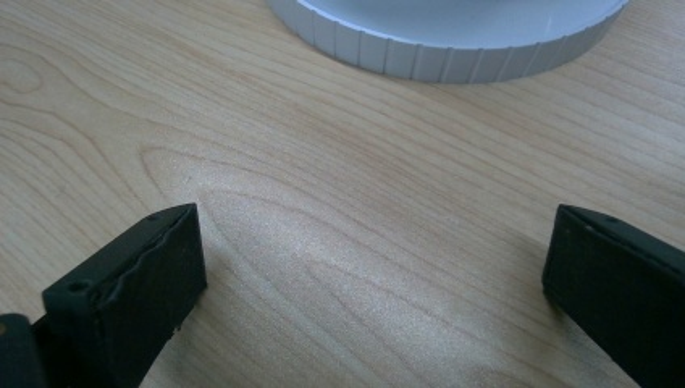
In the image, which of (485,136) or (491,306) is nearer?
(491,306)

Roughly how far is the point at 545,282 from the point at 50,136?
0.525ft

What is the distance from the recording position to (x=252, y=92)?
0.126 meters

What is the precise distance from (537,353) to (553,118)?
3.05 inches

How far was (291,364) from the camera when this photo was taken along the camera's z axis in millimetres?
86

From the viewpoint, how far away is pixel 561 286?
82 mm

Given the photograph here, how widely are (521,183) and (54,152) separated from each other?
151mm

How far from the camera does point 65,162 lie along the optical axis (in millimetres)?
113

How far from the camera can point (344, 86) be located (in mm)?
127

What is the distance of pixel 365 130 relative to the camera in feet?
0.388

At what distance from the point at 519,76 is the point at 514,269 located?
7.3 centimetres

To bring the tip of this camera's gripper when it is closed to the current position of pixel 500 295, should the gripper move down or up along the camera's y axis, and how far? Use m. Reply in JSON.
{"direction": "down", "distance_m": 0.021}

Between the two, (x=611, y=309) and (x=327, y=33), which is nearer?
(x=611, y=309)

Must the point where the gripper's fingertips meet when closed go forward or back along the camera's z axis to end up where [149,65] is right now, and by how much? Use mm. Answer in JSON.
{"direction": "forward", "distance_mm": 20}

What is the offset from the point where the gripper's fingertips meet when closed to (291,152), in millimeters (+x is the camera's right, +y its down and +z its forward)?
(-25, -20, 2)

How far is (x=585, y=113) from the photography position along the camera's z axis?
0.121 m

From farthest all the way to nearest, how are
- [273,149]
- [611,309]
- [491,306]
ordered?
[273,149]
[491,306]
[611,309]

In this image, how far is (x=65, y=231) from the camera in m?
0.102

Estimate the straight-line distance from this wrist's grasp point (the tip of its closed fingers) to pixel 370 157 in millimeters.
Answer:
18

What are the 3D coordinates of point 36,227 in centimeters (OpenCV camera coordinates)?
(-9.0, 1.0, 10.3)

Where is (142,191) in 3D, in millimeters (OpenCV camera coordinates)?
(-61, -1, 108)

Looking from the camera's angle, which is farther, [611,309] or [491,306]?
[491,306]

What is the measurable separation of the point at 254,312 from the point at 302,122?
2.49 inches

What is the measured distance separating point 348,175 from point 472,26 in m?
0.069

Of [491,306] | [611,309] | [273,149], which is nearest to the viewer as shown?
[611,309]

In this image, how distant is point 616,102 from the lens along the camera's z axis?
12.3 centimetres

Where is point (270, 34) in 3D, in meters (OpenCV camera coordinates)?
(-0.028, -0.063, 0.140)
